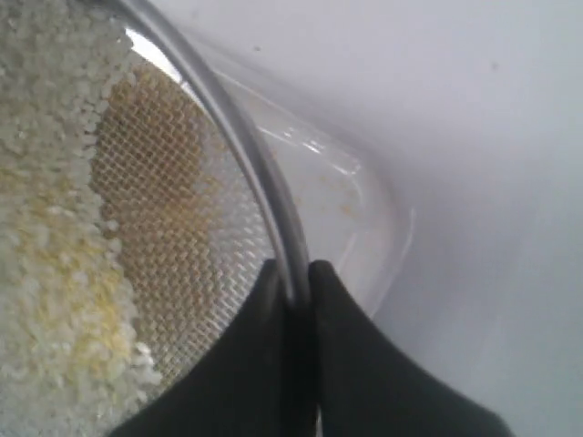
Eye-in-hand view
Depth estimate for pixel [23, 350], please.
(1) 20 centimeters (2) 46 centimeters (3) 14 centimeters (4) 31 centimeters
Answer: (3)
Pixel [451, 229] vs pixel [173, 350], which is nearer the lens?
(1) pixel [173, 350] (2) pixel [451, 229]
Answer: (1)
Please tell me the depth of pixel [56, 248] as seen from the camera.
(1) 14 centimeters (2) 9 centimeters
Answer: (1)
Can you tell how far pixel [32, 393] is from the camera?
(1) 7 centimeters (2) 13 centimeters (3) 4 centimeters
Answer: (2)
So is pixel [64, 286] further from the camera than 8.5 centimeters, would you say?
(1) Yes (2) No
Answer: (1)
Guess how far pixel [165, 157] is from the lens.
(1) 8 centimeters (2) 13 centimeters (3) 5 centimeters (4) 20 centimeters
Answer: (2)
